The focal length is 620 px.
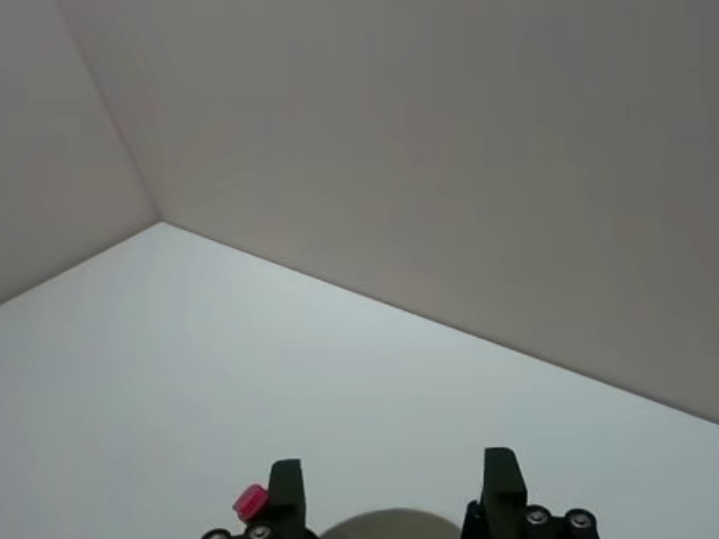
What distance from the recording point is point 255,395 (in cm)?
54.6

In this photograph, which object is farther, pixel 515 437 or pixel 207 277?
pixel 207 277

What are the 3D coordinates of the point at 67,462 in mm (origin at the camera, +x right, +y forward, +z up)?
(-252, 537, -167)

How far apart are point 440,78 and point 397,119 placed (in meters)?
0.056

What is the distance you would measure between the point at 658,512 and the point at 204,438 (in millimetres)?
352

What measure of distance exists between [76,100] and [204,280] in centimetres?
26.7

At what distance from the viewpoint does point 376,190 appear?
51.8 centimetres

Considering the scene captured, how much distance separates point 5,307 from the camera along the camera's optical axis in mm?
757

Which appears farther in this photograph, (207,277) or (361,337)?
(207,277)

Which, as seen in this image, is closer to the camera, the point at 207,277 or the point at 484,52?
the point at 484,52

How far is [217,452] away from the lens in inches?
20.07

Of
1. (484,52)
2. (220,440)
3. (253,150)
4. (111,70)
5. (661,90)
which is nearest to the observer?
(661,90)

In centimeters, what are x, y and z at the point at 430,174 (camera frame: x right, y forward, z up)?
(5.3, 46.2, 7.0)

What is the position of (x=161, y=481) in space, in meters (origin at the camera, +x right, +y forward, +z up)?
(-0.160, 0.501, -0.172)

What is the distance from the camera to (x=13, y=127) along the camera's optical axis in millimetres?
707

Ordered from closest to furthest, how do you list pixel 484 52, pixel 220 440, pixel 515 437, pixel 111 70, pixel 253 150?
pixel 484 52, pixel 515 437, pixel 220 440, pixel 253 150, pixel 111 70

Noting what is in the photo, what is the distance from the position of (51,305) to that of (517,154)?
583 millimetres

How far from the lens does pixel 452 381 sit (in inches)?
19.59

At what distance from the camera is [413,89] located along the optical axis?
0.426 m

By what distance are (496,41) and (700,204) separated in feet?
0.479

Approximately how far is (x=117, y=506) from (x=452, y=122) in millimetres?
389

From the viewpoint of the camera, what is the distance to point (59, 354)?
655 millimetres

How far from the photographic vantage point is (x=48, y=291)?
2.501 ft
